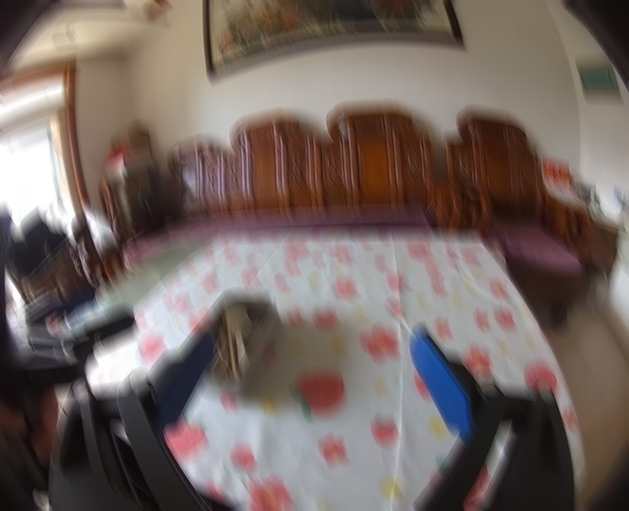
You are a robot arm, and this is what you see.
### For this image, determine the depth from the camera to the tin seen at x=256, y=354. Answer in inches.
14.2

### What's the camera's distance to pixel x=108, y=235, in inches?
56.3

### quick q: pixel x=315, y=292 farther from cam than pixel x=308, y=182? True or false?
false

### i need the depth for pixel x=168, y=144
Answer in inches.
65.3

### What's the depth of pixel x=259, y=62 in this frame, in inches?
47.3

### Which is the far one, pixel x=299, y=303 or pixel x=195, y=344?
pixel x=299, y=303

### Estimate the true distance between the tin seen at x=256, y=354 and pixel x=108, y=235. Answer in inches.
76.1

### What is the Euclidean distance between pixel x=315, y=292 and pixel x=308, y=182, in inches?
41.5

